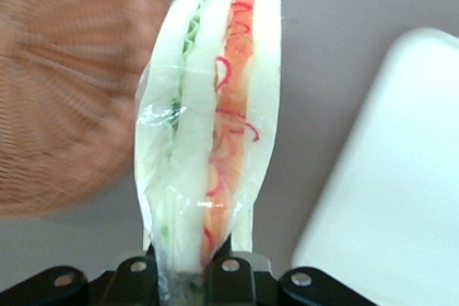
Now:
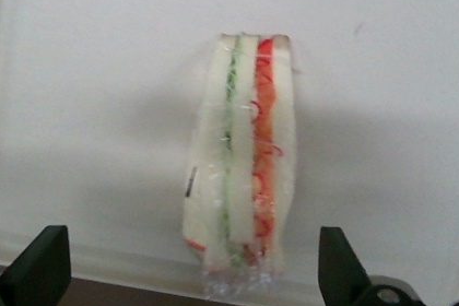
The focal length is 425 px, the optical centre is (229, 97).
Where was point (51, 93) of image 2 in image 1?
[389, 183]
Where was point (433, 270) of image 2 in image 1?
out of view
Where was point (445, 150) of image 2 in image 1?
out of view
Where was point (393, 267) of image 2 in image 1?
out of view
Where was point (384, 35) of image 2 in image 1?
out of view
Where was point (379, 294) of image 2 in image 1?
on the gripper
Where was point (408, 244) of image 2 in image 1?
out of view
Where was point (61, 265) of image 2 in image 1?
on the gripper
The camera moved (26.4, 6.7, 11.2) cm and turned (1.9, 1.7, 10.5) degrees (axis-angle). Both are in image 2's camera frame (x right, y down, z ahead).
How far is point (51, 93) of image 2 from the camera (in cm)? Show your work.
In image 1: (389, 183)
Lens distortion: small
With the camera's turn undone = (389, 183) rotated by (-1.9, -1.7, -10.5) degrees = (390, 167)
Disparity in x = 390 - 51 = 339 px
Pixels from centre = 390 - 229 = 161 px
Depth = (focal length * move right - pixels from centre * move ahead) / disparity = (425 * 26.4 - 161 * 11.2) / 339 = (11220 - 1803.2) / 339 = 9416.8 / 339 = 27.8 cm
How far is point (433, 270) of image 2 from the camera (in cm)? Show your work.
In image 1: out of view, so can't triangulate
Depth ~ 31.1 cm
